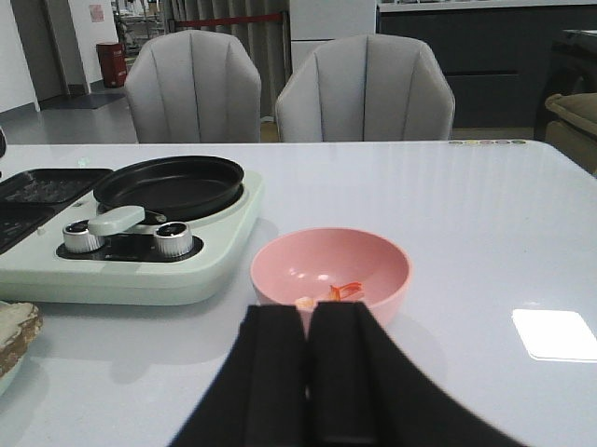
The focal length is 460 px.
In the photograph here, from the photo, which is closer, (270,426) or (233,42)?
(270,426)

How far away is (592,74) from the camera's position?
1.672 m

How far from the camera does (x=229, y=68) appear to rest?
5.582ft

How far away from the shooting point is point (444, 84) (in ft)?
3.859

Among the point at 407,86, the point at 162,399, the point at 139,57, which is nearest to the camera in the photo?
the point at 162,399

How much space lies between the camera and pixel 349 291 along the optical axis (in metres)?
0.415

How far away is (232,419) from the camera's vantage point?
0.238 feet

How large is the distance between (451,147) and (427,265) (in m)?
0.412

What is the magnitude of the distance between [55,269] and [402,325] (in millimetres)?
297

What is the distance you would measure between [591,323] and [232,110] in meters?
1.511

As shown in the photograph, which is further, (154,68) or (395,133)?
(154,68)

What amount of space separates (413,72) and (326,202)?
0.751 m

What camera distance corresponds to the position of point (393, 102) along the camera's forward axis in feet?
4.190

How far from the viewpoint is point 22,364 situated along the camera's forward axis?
368 mm

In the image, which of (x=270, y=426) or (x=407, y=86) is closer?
(x=270, y=426)

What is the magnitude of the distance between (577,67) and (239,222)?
1830 mm

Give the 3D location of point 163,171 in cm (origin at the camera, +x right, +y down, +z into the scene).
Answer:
(-16.7, -5.2, 58.2)

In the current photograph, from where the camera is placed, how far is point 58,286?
0.394m

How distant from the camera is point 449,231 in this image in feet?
1.797

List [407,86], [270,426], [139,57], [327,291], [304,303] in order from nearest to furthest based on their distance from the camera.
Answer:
1. [270,426]
2. [304,303]
3. [327,291]
4. [407,86]
5. [139,57]

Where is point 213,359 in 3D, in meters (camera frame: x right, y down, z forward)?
(-0.066, 0.117, 0.367)

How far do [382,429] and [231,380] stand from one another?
0.027 meters

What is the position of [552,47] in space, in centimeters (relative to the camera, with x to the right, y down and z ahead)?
(112.4, -72.3, 202.9)
